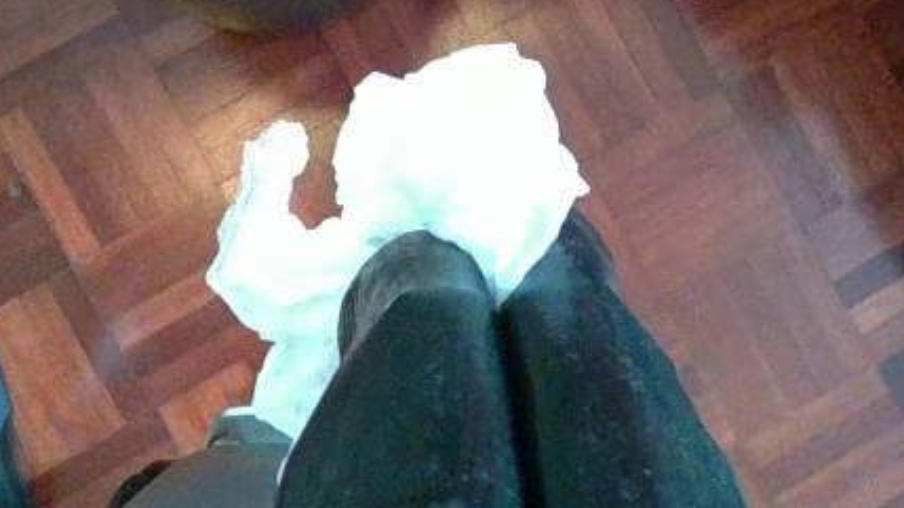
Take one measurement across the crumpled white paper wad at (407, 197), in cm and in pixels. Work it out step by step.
True span ≈ 4.7 cm
Opposite edges: (234, 313), (550, 103)
Span in the image = √((550 − 234)² + (313 − 103)²) = 379 px
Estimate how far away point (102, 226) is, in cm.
63.2
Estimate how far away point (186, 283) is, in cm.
63.4
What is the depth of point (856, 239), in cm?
66.4
